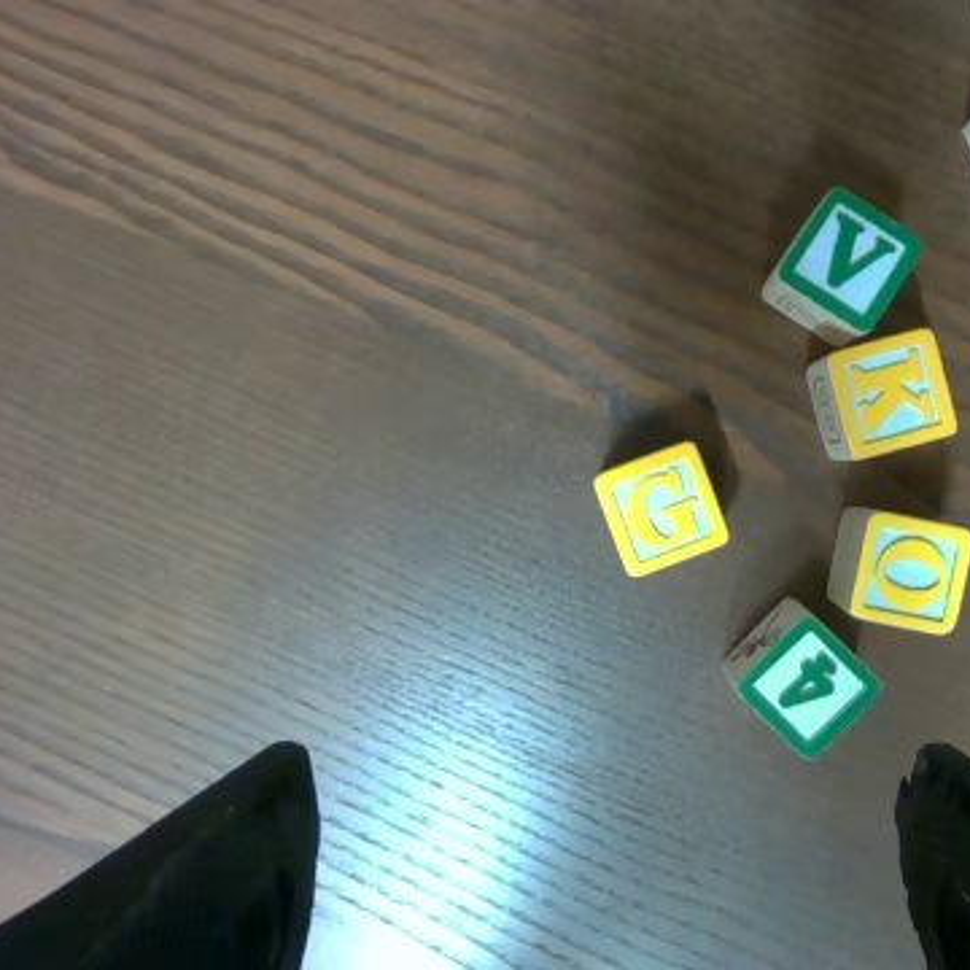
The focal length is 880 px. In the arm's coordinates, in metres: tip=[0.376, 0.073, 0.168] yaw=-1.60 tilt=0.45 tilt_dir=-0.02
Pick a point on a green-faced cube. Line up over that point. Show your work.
Green-faced cube: at (806, 685)
Spot straight below the gripper: (598, 594)
Error right in the picture: about 0.058 m
Error up in the picture: about -0.021 m
Picture right, in the arm's axes = (cos(yaw), sin(yaw)) = (cos(-1.60), sin(-1.60)) = (-0.029, -1.000)
Picture up, in the arm's axes = (-sin(yaw), cos(yaw)) = (1.000, -0.029)
Move = error right * picture right + error up * picture up = 0.058 * (-0.029, -1.000) + (-0.021) * (1.000, -0.029) = (-0.023, -0.057) m
New position = tip + move = (0.376, 0.073) + (-0.023, -0.057) = (0.353, 0.016) m
Length of the move = sqrt((-0.023)^2 + (-0.057)^2) = 0.061 m
Lined up already (within 0.02 m)? 0.061 >= 0.02, so no
